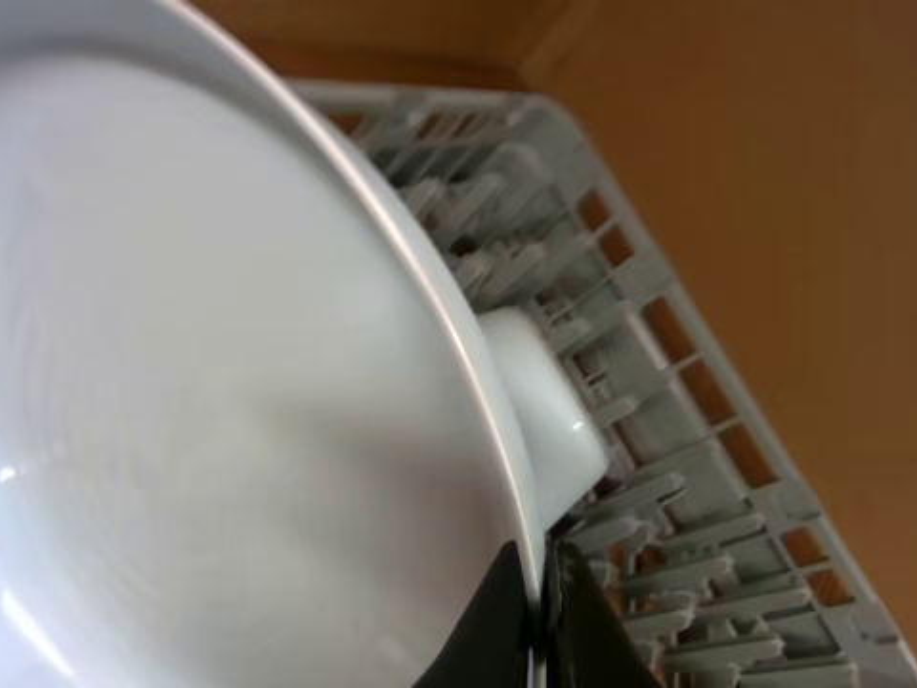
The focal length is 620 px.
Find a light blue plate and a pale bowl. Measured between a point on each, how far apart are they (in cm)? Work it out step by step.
Light blue plate: pixel (182, 385), depth ≈ 11.6 cm
Pale bowl: pixel (547, 409), depth ≈ 27.7 cm
Difference across the image ≈ 7.5 cm
Depth difference = 27.7 − 11.6 = 16.1 cm
Total distance = √(difference across the image² + depth difference²) = √(7.5² + 16.1²) = 17.8 cm
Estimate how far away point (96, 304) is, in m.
0.116
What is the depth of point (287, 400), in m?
0.109
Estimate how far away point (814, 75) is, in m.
0.445
